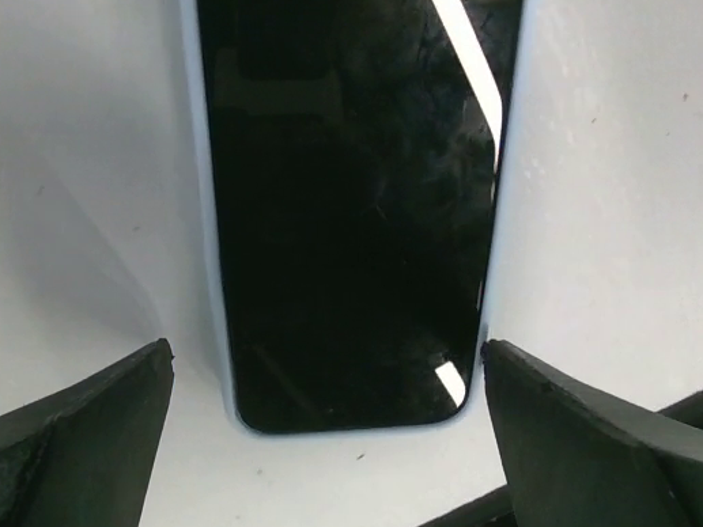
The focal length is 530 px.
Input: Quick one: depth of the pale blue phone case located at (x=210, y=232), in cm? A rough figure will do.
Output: 14 centimeters
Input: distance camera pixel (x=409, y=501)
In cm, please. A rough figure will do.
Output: 19 centimeters
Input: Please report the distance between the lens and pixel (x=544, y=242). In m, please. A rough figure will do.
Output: 0.15 meters
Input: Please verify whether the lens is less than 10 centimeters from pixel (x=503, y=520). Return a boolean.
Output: false
